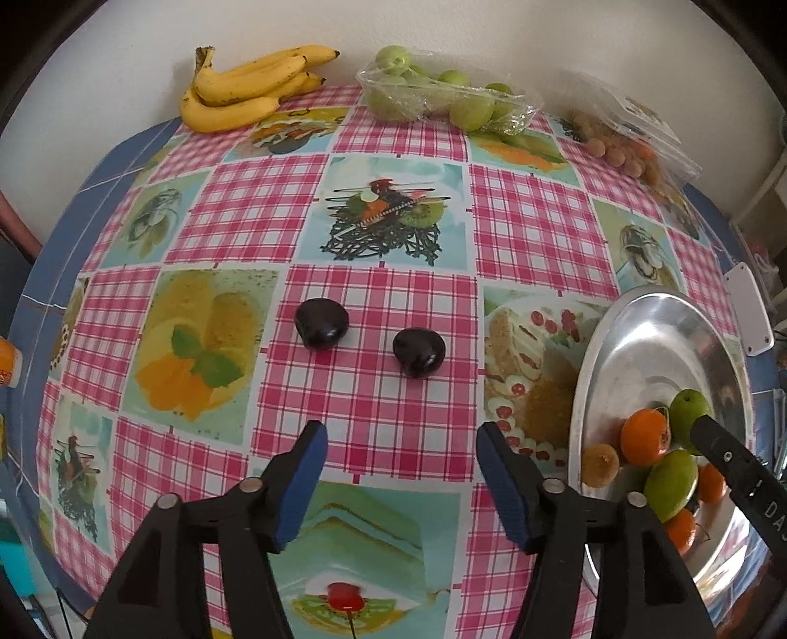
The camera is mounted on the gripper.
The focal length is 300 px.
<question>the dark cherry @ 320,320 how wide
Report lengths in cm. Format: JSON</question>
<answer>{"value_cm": 2.8}</answer>
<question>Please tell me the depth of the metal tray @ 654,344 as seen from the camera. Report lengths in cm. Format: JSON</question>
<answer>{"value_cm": 17.1}</answer>
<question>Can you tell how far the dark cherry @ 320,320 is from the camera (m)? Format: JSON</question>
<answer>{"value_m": 0.150}</answer>
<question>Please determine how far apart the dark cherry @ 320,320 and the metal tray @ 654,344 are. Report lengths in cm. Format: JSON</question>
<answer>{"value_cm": 23.7}</answer>
